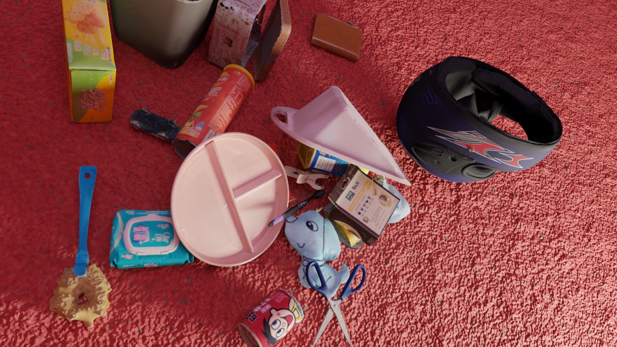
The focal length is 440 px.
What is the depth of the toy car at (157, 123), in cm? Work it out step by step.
Endpoints: (131, 114), (177, 134)
Real size ≈ 9.4 cm
Size in the image = √((177 - 131)² + (134 - 114)²) = 50 px
Depth = focal length · real size / size in the image = 440 · 9.4 / 50 = 82.7 cm
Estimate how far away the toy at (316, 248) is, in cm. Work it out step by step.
Endpoints: (306, 211), (333, 296)
Real size ≈ 17.0 cm
Size in the image = √((333 - 306)² + (296 - 211)²) = 89 px
Depth = focal length · real size / size in the image = 440 · 17.0 / 89 = 84.0 cm
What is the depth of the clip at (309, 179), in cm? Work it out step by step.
Endpoints: (284, 168), (328, 177)
Real size ≈ 9.0 cm
Size in the image = √((328 - 284)² + (177 - 168)²) = 45 px
Depth = focal length · real size / size in the image = 440 · 9.0 / 45 = 88.0 cm
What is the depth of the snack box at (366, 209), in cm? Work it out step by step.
Endpoints: (334, 187), (387, 224)
Real size ≈ 12.7 cm
Size in the image = √((387 - 334)² + (224 - 187)²) = 65 px
Depth = focal length · real size / size in the image = 440 · 12.7 / 65 = 86.0 cm
